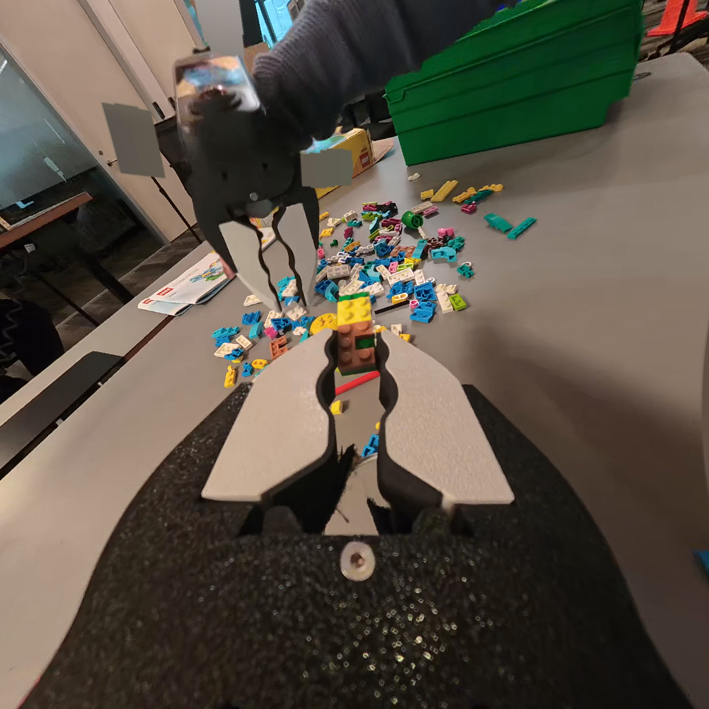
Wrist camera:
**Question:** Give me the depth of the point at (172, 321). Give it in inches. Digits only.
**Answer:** 15.4

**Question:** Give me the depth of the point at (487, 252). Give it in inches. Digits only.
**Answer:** 10.7

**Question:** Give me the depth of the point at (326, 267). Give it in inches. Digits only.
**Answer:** 13.3

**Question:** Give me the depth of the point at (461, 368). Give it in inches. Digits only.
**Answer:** 7.7

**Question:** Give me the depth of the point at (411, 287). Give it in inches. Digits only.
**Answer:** 10.5

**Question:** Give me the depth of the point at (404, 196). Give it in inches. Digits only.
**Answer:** 16.7

